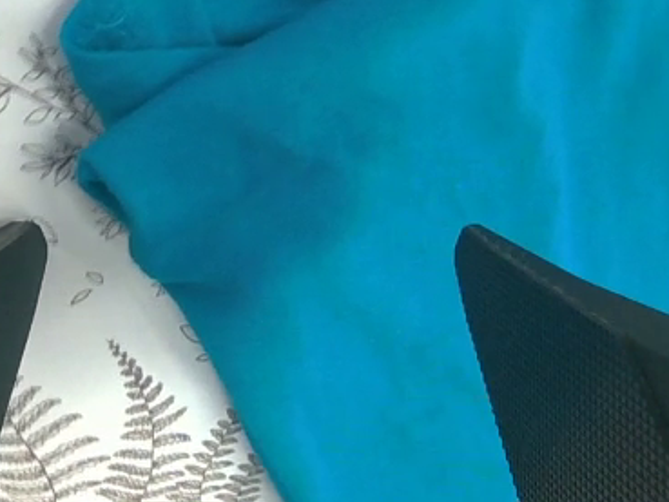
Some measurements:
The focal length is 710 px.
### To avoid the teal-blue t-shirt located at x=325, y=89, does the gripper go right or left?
left

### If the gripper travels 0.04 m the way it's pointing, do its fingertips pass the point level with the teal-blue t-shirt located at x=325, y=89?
yes

